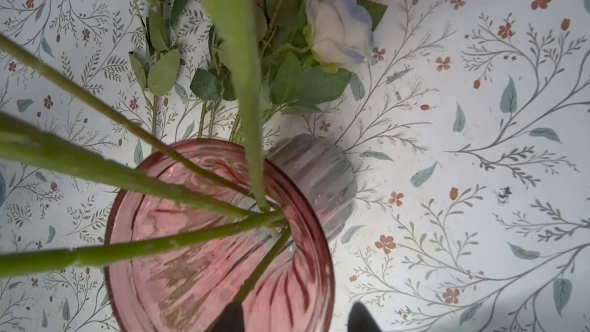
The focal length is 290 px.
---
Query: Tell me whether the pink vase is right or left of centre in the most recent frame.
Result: left
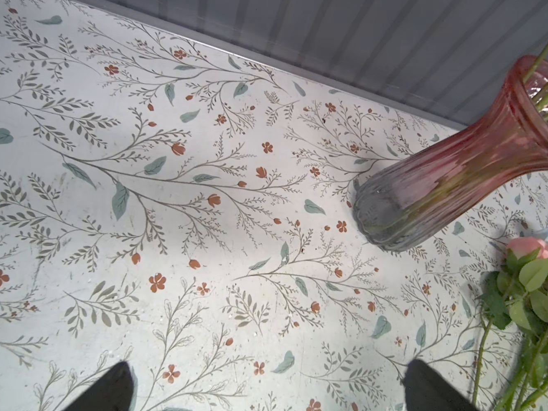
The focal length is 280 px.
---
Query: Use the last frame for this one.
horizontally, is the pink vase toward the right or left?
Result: right
